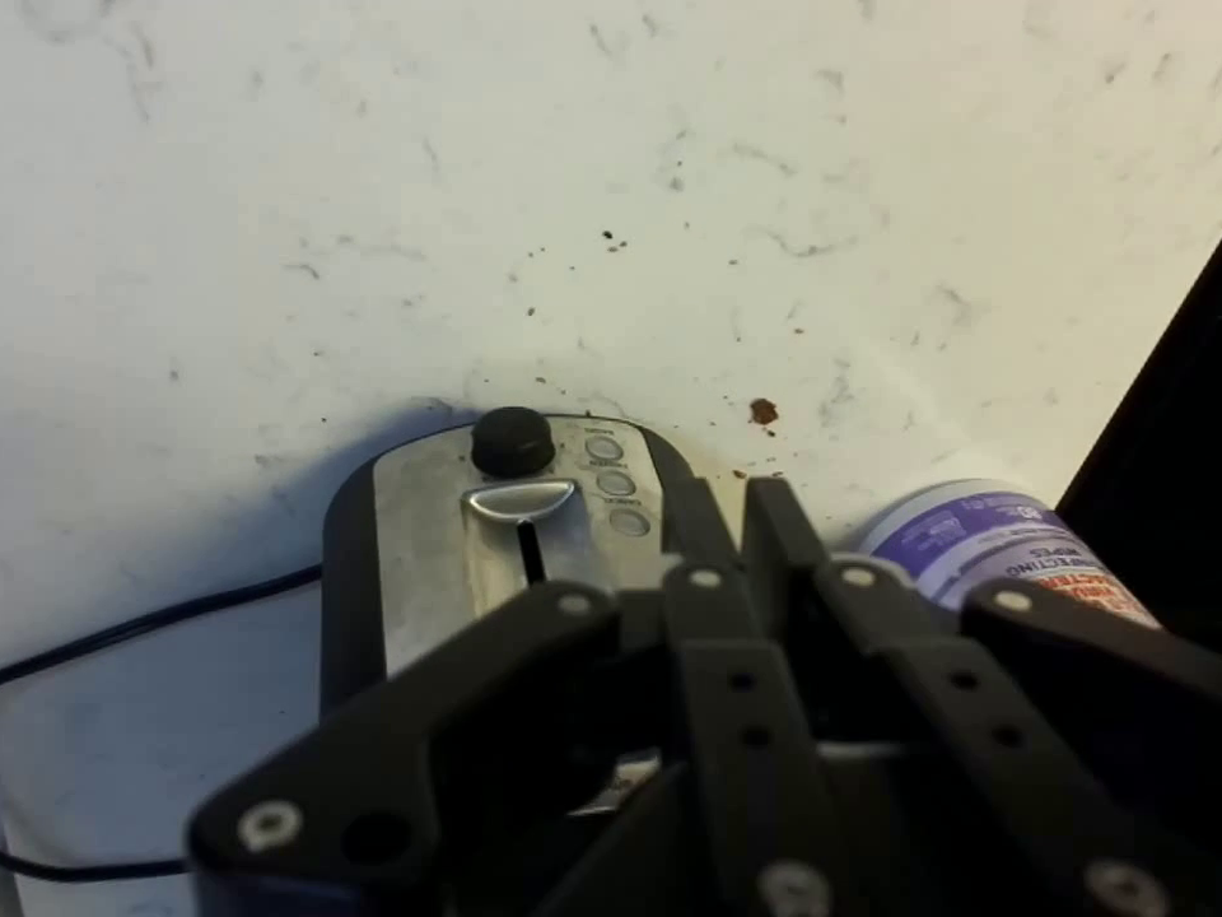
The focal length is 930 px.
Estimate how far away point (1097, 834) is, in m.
0.074
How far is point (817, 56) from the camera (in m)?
0.307
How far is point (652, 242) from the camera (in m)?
0.335
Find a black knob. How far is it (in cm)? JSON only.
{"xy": [516, 450], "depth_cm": 31.5}
